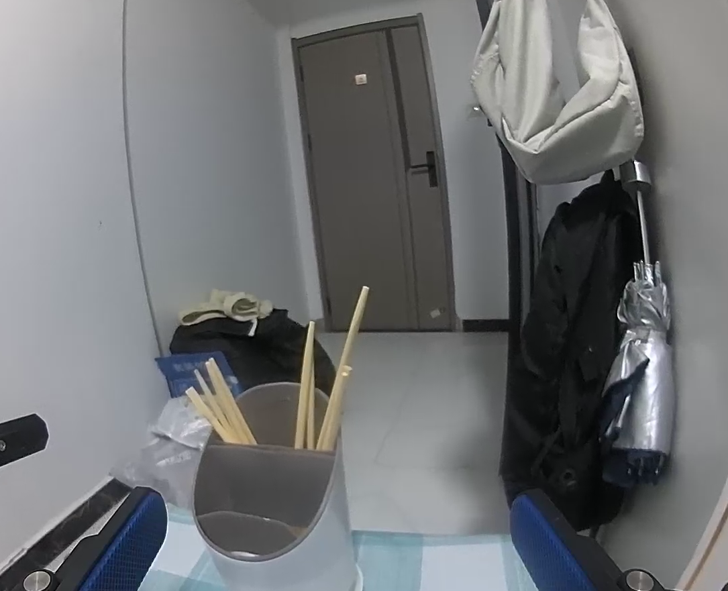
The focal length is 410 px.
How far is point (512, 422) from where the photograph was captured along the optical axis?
1.554 feet

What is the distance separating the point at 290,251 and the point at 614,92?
7.439 ft

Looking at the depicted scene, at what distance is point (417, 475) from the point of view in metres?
1.111

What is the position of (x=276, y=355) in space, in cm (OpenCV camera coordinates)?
(-29.6, 19.9, 137.3)

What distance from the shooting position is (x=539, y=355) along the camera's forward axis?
16.76 inches

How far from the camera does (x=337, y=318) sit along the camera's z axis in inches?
108.97

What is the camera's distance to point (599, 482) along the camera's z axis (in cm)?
38.9

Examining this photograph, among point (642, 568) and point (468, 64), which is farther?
point (468, 64)

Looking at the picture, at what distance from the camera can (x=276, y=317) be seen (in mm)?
1426

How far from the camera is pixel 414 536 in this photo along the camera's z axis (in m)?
0.350

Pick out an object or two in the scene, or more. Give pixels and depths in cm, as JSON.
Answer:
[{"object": "chopsticks", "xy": [307, 388], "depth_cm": 29.0}, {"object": "utensil holder", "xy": [286, 536], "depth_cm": 22.4}]

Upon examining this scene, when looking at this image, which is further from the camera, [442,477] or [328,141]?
[328,141]

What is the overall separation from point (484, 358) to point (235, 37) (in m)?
2.196

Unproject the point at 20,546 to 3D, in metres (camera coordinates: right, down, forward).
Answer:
(-0.899, 0.600, 0.640)

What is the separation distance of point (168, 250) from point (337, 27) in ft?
6.329

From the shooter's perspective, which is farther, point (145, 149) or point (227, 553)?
point (145, 149)

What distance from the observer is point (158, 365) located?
4.311ft

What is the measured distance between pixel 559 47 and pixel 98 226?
4.138 feet
